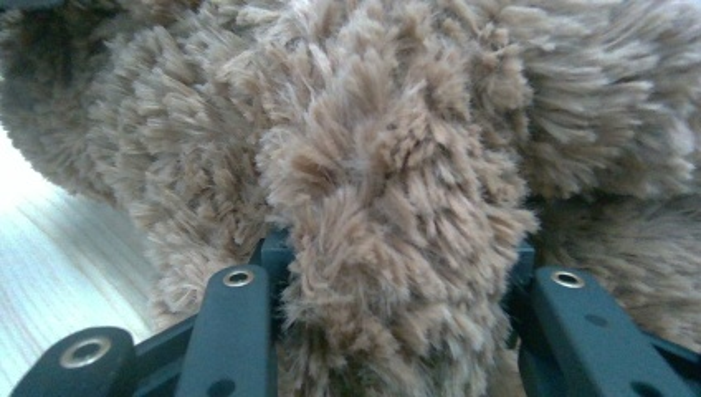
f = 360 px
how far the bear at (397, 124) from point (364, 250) 26 millimeters.
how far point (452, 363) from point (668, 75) 68 millimeters.
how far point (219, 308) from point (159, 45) 79 millimeters.
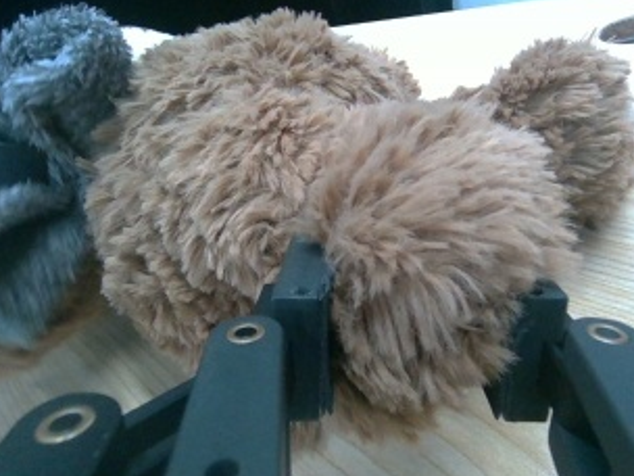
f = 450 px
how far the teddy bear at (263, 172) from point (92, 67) 72 millimeters.
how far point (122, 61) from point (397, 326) 128 millimeters.
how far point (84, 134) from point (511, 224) 139 millimeters.
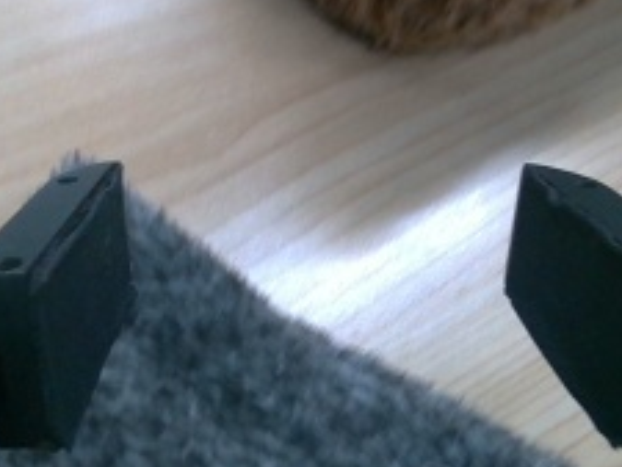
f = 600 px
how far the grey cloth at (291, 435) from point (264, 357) 17 millimeters.
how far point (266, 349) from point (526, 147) 109 millimeters.
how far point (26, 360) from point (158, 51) 138 millimeters.
